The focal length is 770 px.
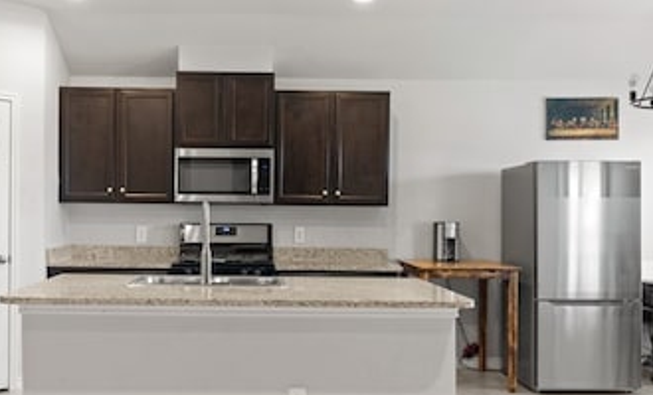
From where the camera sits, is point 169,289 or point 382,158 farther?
point 382,158

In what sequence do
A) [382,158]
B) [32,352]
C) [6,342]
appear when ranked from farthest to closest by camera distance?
[382,158] > [6,342] > [32,352]

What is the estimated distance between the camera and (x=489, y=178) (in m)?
6.50

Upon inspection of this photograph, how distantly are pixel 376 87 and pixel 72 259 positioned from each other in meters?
2.83

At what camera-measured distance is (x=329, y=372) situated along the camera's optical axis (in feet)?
11.5

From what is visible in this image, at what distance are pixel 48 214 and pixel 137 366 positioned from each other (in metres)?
2.48

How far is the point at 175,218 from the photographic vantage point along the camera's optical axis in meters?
6.18

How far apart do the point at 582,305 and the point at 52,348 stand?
3.76 metres

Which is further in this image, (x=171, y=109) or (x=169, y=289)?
(x=171, y=109)

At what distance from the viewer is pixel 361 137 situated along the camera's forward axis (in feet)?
19.6

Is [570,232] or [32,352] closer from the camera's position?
[32,352]

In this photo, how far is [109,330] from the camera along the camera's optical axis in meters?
3.39

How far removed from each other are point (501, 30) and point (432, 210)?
1509mm

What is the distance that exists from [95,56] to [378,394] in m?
3.72

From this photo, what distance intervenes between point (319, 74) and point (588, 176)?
2.19m

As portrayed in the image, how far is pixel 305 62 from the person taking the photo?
241 inches

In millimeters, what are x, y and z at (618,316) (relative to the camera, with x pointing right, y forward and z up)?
(2053, 5613, -852)

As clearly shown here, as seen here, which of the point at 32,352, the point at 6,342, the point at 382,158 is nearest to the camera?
the point at 32,352

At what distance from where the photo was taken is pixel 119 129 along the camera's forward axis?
229 inches

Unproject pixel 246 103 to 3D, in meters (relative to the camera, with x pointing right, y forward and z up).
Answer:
(-0.61, 5.80, 0.71)

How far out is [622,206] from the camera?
5634 millimetres

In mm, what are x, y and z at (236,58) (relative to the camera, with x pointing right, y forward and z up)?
(-695, 5880, 1065)

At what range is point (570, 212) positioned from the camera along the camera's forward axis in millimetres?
5605
